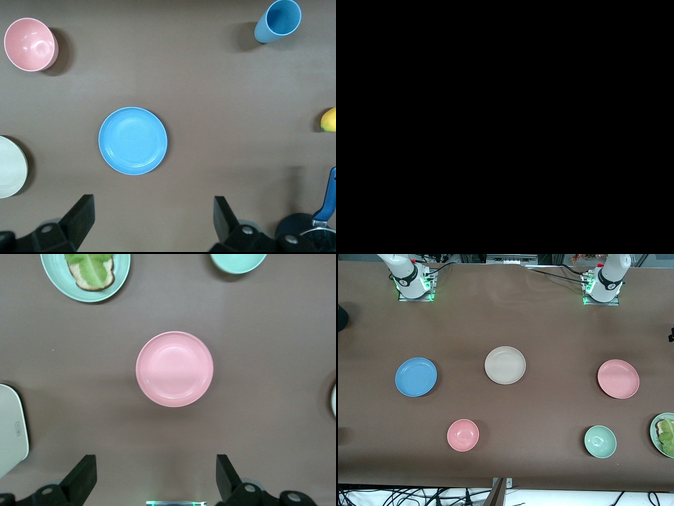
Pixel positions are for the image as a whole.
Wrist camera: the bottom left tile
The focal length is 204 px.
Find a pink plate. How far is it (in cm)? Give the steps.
Pixel: (174, 369)
Edges: (135, 369), (213, 369)
Apparent size = 213 - 135 = 78 px
Real size ~ 20.0 cm
Depth = focal length * real size / apparent size = 204 * 20.0 / 78 = 52.3 cm
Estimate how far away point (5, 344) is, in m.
0.51
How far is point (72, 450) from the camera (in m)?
0.59
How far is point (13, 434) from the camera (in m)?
0.51
